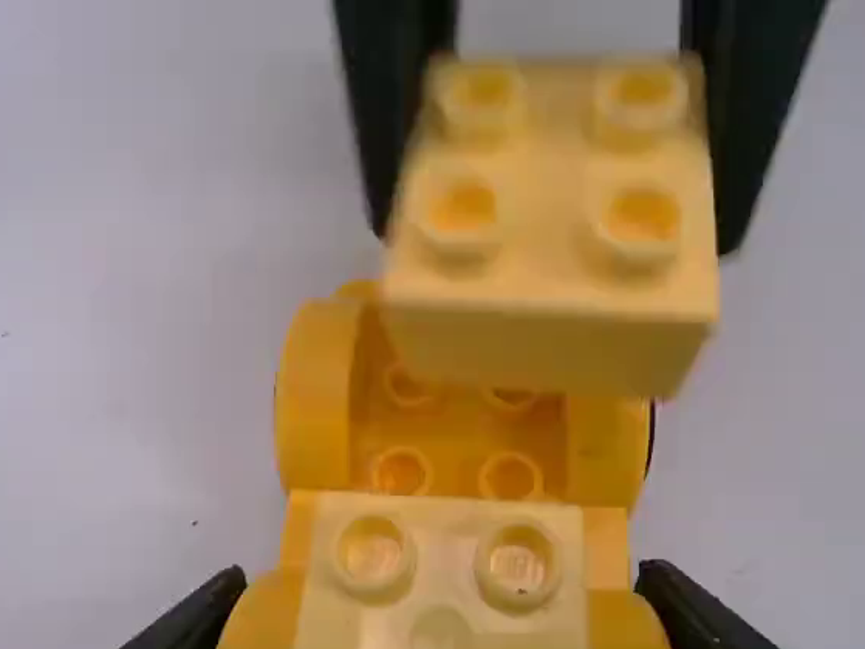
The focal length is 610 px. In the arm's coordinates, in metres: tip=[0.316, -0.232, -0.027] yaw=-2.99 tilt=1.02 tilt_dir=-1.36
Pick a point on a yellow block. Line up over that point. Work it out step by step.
Yellow block: at (361, 425)
Going straight down, the gripper lands at: (445, 597)
Error right in the image ≈ -0.012 m
Error up in the image ≈ 0.023 m
Image right, in the arm's axes = (cos(yaw), sin(yaw)) = (cos(-2.99), sin(-2.99)) = (-0.989, -0.151)
Image up, in the arm's axes = (-sin(yaw), cos(yaw)) = (0.151, -0.989)
Move = error right × image right + error up × image up = -0.012 × (-0.989, -0.151) + 0.023 × (0.151, -0.989) = (0.015, -0.021) m
New position = tip + move = (0.316, -0.232) + (0.015, -0.021) = (0.331, -0.253) m
Distance to move = √(0.015² + (-0.021)²) = 0.026 m
Lined up before the move (within 0.02 m)? 0.026 ≥ 0.02, so no
